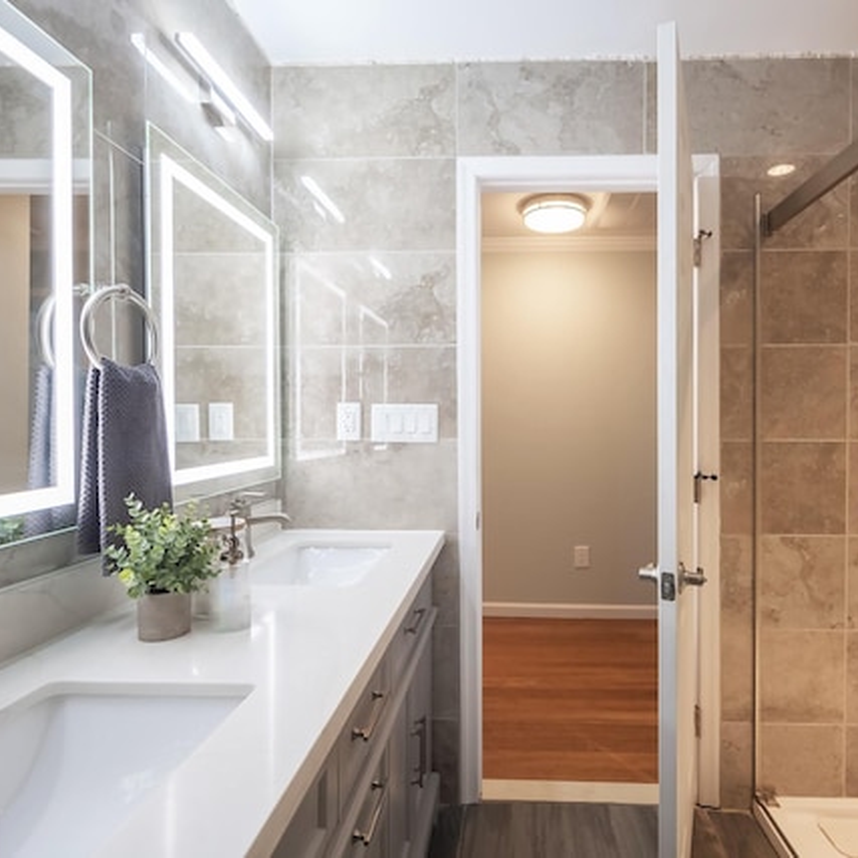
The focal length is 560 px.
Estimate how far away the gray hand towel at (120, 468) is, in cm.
101.8
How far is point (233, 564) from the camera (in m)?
0.960
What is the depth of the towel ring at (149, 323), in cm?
102.9
